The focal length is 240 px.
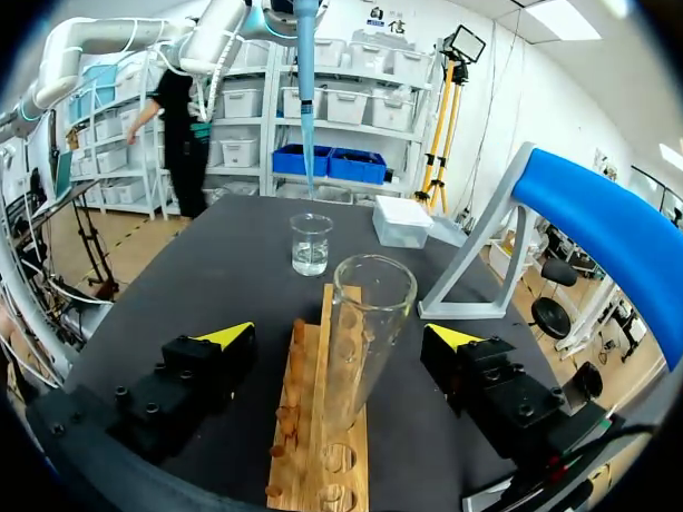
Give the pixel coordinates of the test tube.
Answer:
[362,318]

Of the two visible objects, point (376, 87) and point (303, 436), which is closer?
point (303, 436)

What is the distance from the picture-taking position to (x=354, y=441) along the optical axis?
0.113 meters

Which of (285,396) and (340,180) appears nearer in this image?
(285,396)

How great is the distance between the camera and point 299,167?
1.632 metres

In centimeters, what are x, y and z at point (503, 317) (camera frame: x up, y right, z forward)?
(-11.1, 27.8, 32.7)

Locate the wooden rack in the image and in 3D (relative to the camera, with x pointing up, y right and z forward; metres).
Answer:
(315, 431), at (-0.112, -0.016, 0.118)

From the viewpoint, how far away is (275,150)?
166.5 cm

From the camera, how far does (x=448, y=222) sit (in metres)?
0.561

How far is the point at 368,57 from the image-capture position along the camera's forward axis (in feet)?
3.985

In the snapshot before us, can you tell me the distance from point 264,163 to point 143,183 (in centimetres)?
184.4

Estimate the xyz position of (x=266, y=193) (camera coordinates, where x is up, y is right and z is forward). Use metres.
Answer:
(0.508, -0.609, 1.800)

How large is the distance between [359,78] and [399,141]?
75.7 centimetres

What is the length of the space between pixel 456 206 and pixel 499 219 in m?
2.445

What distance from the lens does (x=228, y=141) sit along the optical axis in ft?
5.157

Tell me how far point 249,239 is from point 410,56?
169.3 cm

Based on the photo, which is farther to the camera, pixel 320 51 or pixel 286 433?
pixel 320 51

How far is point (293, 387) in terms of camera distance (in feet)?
0.590

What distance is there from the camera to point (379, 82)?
59.29 inches
